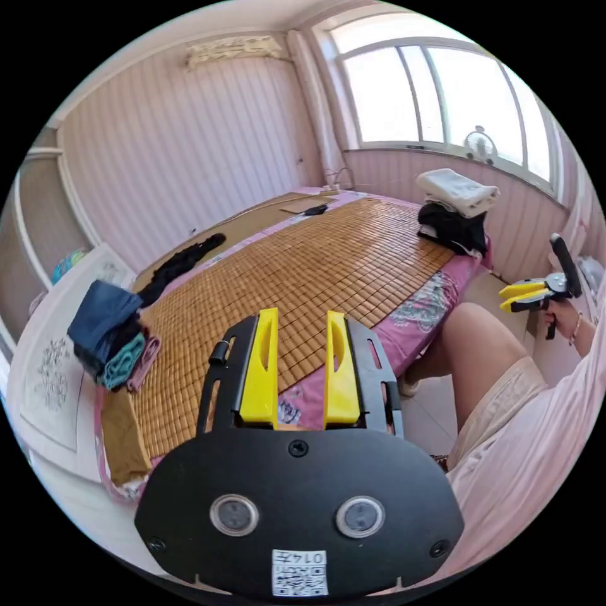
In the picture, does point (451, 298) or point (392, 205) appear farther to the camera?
point (392, 205)

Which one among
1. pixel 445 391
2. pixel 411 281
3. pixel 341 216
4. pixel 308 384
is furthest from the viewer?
pixel 341 216

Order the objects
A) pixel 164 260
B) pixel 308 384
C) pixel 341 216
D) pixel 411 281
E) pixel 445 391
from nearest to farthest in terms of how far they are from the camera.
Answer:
pixel 308 384
pixel 411 281
pixel 445 391
pixel 341 216
pixel 164 260

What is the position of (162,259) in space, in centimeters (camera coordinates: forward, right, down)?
(137.8, -140.5, -49.1)

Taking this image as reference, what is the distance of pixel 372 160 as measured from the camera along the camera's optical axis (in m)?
1.389

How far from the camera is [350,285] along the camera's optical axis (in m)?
0.544

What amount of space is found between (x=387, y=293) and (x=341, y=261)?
230mm

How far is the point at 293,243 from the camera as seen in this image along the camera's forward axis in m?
0.831

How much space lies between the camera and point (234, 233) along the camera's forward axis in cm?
120.1

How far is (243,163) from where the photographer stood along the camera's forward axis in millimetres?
1432

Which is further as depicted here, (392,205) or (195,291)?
(392,205)

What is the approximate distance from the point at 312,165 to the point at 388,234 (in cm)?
179.2

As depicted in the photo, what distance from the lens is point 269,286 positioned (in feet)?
2.087

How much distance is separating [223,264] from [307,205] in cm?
82.2

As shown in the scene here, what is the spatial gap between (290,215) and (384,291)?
0.980m

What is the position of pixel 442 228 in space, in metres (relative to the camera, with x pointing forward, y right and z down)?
(0.537, 0.551, -0.325)

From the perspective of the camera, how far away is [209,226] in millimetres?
1632

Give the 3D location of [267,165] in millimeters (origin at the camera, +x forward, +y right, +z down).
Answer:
(1556, -416, -1597)

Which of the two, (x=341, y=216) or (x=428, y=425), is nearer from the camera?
(x=428, y=425)

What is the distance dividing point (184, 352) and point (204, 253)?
82.0 centimetres

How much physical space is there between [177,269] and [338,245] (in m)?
0.971

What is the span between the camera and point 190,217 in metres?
1.471

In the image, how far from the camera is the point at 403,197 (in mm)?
1392
